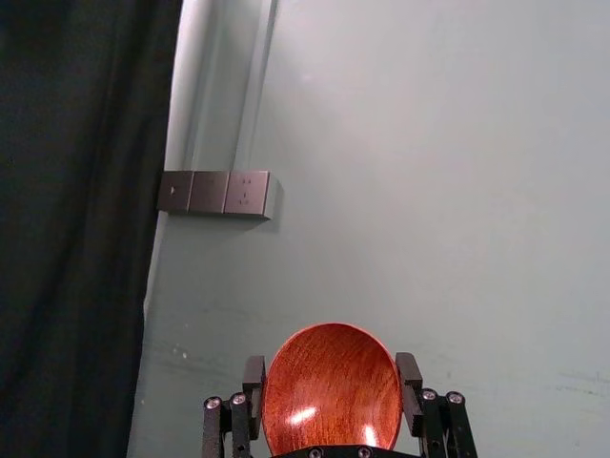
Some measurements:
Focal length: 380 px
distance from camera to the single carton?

Not in the image.

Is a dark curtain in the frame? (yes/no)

Yes.

